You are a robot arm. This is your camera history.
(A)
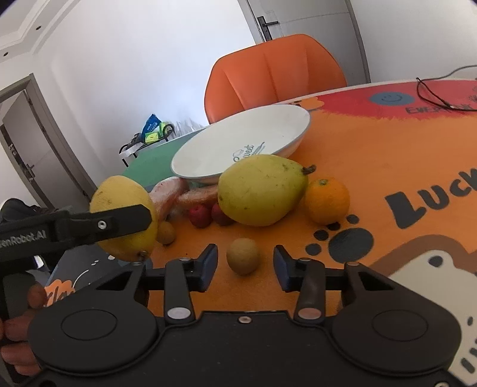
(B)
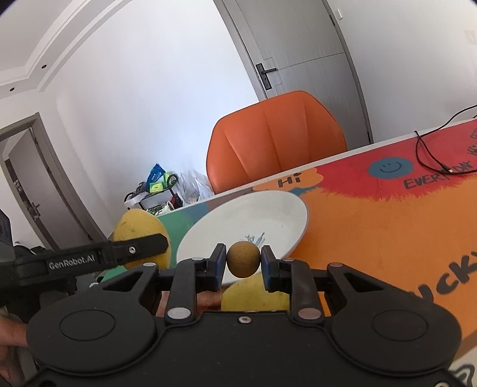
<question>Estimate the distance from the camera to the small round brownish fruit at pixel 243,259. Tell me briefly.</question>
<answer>11.9 centimeters, roughly.</answer>
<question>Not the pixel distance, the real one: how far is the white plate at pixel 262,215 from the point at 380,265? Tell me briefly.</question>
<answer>roughly 20.8 centimeters</answer>
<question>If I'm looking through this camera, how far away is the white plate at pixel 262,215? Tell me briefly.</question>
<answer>Depth: 36.8 centimeters.</answer>
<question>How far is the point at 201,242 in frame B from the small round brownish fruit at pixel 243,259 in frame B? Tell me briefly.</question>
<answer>Looks like 25.1 centimeters.</answer>
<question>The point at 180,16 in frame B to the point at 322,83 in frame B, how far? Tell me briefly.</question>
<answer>Somewhere around 136.0 centimeters.</answer>
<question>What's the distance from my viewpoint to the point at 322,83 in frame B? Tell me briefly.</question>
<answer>That's 159.3 centimeters.</answer>
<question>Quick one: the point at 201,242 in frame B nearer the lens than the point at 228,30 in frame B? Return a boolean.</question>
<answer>True</answer>
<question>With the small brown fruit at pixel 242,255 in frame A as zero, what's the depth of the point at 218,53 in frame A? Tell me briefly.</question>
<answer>It's 140.0 centimeters farther away.</answer>
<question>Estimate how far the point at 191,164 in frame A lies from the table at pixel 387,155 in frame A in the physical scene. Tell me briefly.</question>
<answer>Close to 26.4 centimeters.</answer>
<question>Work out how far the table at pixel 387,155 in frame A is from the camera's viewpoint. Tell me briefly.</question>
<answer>The depth is 21.3 centimeters.</answer>
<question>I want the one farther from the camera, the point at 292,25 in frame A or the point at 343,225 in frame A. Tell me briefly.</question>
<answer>The point at 292,25 in frame A, it's more distant.</answer>
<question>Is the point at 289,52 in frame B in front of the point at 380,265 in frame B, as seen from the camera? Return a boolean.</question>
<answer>False</answer>
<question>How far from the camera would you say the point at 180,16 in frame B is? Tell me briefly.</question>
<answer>138.7 centimeters, roughly.</answer>
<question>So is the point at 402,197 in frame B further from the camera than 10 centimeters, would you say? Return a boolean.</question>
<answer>True</answer>
